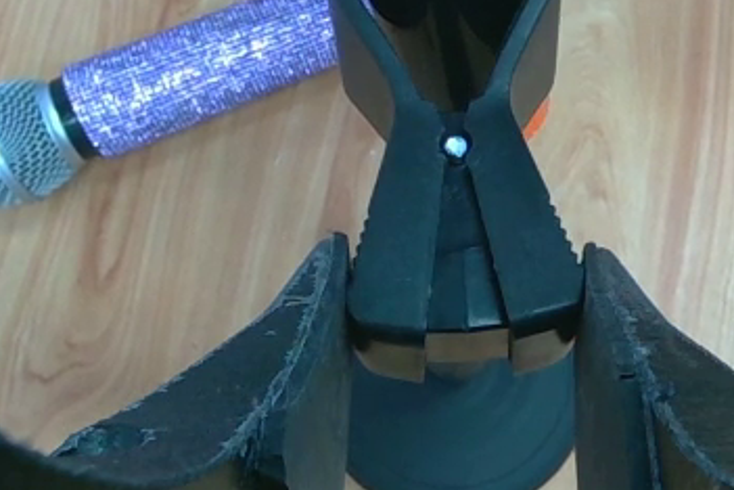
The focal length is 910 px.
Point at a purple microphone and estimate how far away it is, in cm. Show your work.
Location: (21, 130)
Opposite edges: (121, 46), (153, 141)
Size in pixels = sqrt((153 - 121)**2 + (141 - 46)**2) = 100 px
True size ~ 4.0 cm
Depth = focal length * true size / size in pixels = 910 * 4.0 / 100 = 36.4 cm
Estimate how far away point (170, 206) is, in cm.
38.3
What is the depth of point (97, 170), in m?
0.389
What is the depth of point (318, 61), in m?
0.382
